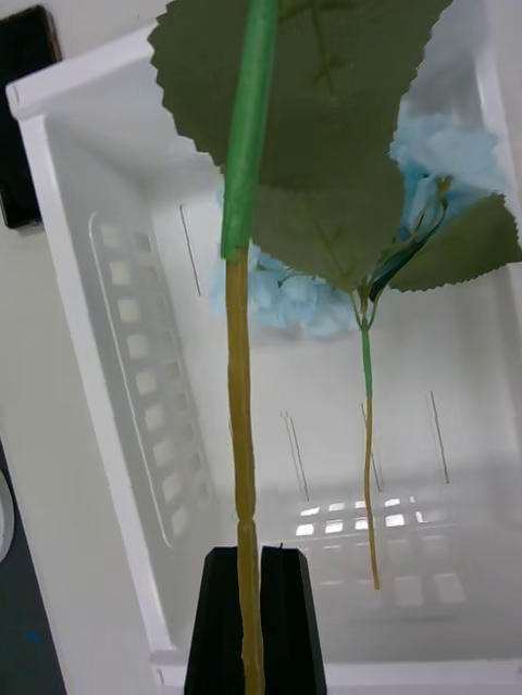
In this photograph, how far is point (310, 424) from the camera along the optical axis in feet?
1.092

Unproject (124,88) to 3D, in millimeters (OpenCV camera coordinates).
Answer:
(-74, -144, 234)

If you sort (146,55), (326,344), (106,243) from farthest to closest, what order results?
(326,344)
(106,243)
(146,55)

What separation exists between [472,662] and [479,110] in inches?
12.43

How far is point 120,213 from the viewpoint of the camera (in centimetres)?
29.9

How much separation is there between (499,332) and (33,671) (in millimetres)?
548

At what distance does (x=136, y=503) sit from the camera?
256 millimetres

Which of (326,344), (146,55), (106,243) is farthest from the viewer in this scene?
(326,344)

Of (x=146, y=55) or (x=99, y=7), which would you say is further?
(x=99, y=7)

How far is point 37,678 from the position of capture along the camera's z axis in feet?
1.426

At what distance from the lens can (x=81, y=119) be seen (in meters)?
0.250

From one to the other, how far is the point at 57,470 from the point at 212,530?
0.164 meters

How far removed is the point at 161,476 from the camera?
0.286 m

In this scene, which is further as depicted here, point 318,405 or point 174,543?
point 318,405

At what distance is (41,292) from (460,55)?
0.360 meters

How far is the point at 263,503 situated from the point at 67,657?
27.9 centimetres

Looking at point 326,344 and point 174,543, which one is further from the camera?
point 326,344

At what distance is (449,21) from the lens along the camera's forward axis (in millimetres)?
229

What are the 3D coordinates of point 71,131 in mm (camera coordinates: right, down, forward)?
(-114, -131, 257)

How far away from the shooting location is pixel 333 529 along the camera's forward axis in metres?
0.337

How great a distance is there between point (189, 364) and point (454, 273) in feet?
0.673

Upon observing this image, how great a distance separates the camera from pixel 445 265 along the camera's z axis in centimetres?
27.4

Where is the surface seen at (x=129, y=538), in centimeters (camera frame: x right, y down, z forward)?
(-7.8, 11.6, 25.8)
